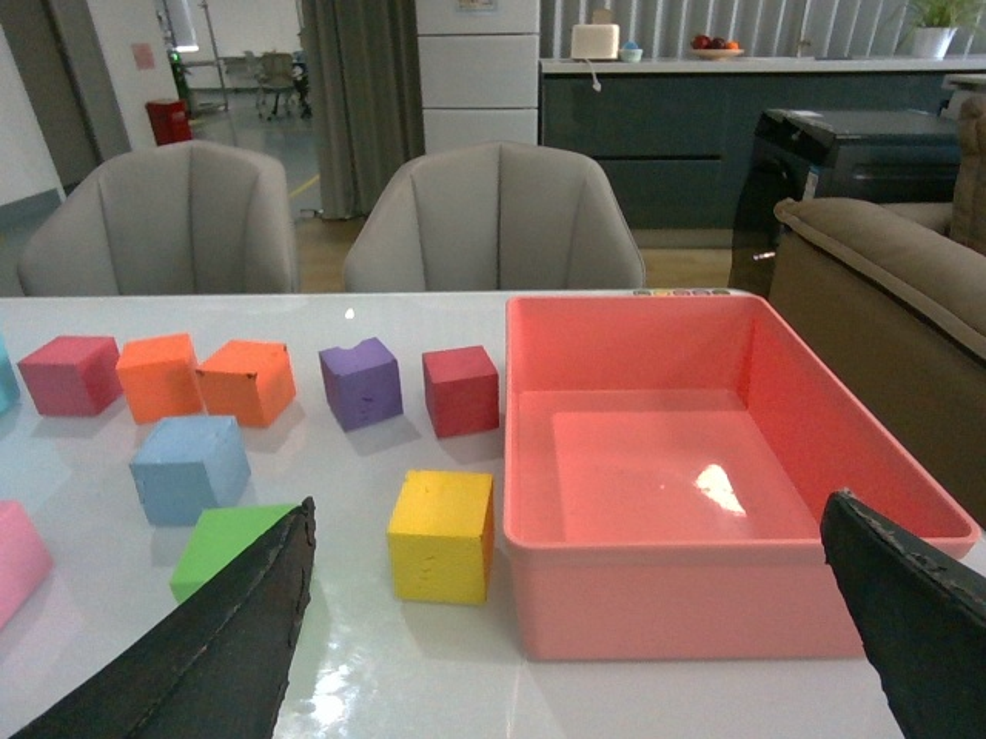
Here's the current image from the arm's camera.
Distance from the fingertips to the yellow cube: 28.7 cm.
